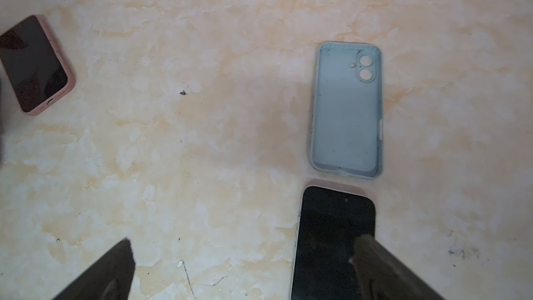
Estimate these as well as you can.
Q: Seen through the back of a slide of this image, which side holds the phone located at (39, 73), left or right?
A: right
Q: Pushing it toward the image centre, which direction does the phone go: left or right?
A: right
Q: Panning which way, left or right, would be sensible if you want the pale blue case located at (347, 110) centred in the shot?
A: right
